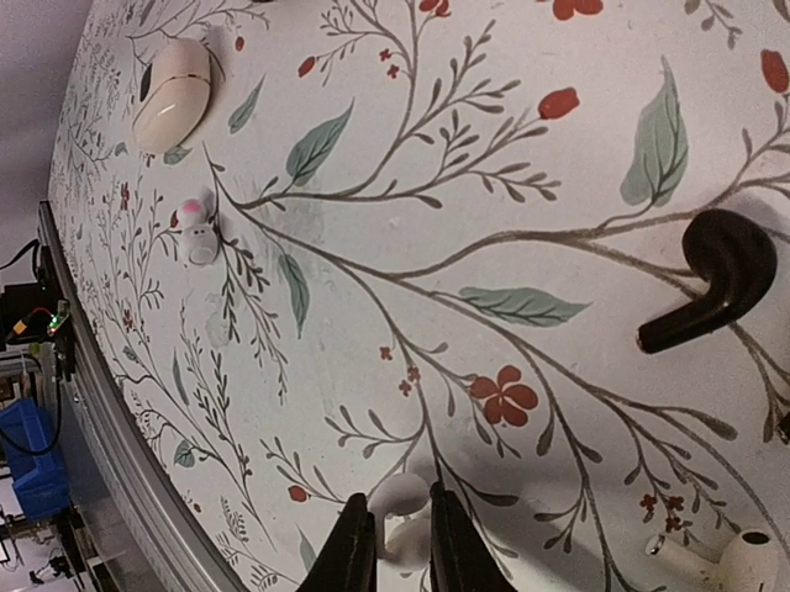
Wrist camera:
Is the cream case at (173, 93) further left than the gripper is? yes
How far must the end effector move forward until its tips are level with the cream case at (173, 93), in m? 0.098 m
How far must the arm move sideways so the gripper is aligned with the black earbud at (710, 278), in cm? right 5.2 cm
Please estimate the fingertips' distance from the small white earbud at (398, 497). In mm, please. 3 mm
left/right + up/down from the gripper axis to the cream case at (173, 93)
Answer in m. left 0.090 m, then up 0.101 m
